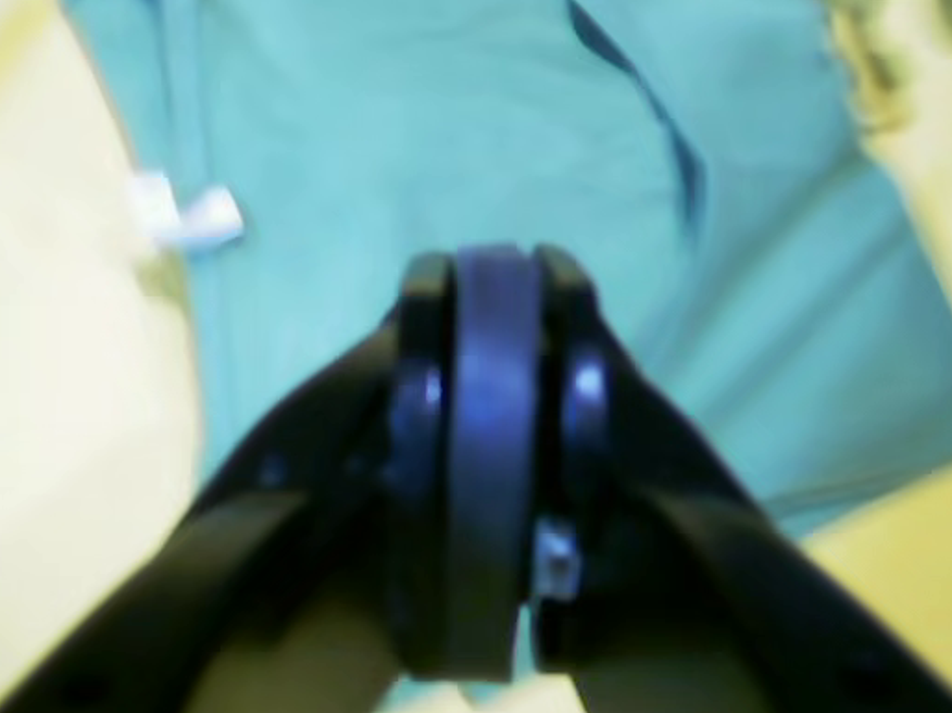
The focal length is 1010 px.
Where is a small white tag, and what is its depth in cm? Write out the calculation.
Location: (189, 228)
Endpoints: (132, 204), (242, 230)
Apparent size = sqrt((242 - 132)^2 + (230 - 204)^2) = 113 px
True size ≈ 2.8 cm
Depth = focal length * true size / apparent size = 1010 * 2.8 / 113 = 25.0 cm
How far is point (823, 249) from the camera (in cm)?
31.4
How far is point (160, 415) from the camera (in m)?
0.24
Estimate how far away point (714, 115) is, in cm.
31.8
